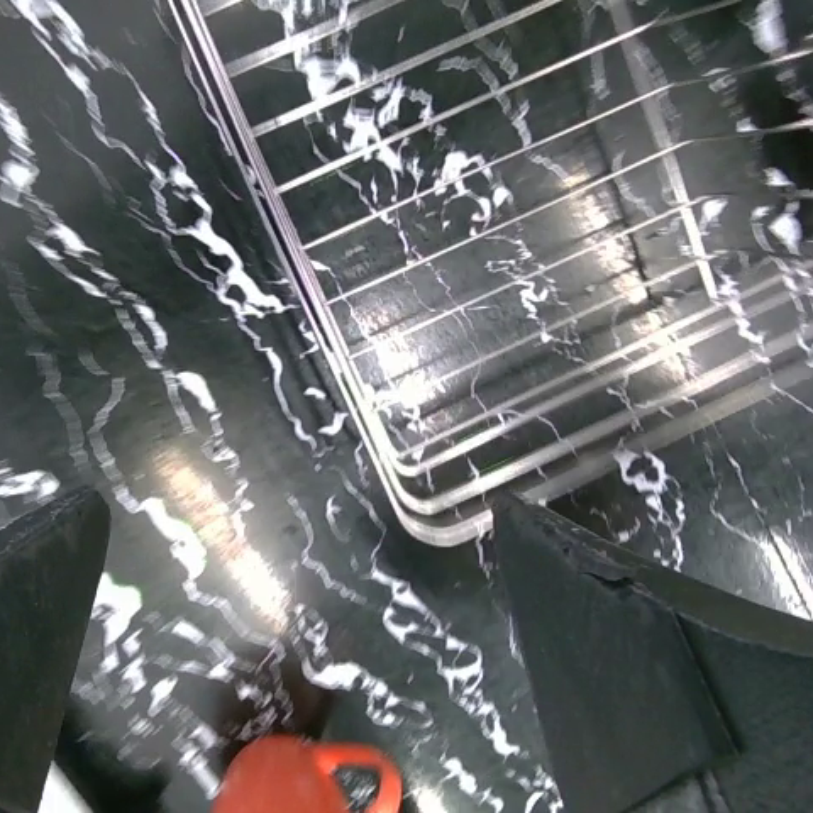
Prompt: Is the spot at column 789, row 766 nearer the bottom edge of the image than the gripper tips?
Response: yes

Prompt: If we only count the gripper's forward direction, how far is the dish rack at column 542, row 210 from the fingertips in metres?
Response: 0.237 m

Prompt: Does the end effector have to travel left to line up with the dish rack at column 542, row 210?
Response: no

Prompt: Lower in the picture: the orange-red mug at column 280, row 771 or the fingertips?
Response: the orange-red mug at column 280, row 771

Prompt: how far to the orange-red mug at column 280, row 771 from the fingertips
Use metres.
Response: 0.267 m

